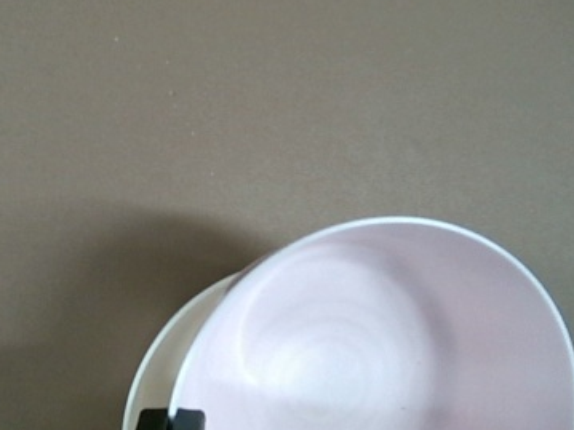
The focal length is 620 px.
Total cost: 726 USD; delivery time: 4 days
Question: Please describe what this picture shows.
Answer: The picture shows a pale pink, round, bowl-like vessel overlapping a cream-coloured one on a plain brownish surface, with small dark gripper tips at the lower edge.

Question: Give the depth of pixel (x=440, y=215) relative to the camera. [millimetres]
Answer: 278 mm

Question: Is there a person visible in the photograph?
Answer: No, there is not.

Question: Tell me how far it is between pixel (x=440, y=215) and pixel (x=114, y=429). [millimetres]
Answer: 162 mm

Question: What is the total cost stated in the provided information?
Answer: The stated total cost is 726 USD.

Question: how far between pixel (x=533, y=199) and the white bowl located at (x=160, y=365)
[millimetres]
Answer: 183 mm

